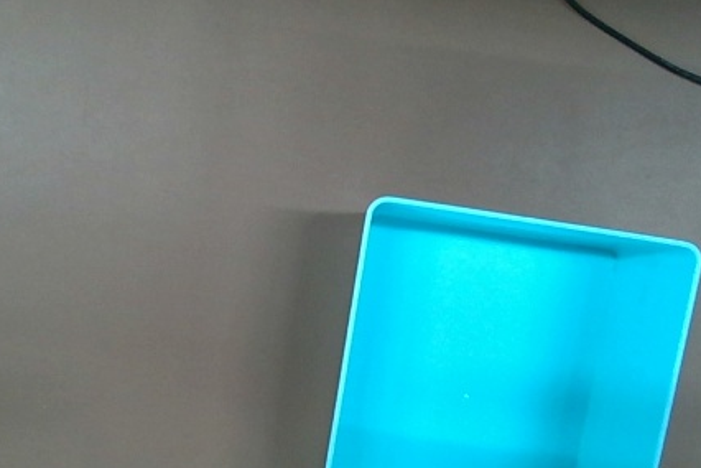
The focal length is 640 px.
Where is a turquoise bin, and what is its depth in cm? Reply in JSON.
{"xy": [514, 350], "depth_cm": 54.5}
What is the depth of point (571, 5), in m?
0.52
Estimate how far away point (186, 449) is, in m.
0.57
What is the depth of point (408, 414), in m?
0.55
